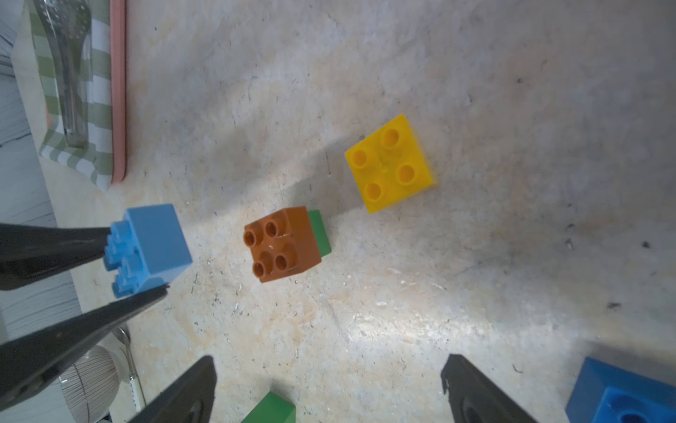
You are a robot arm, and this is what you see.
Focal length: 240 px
In a left-to-right mirrored copy of this picture, which half holds the part of the pink-rimmed tray at (118, 91): right or left?

right

Which side should I shove the pink-rimmed tray at (118, 91) from, right or left, so it slides out of the frame across the closer side edge?

right

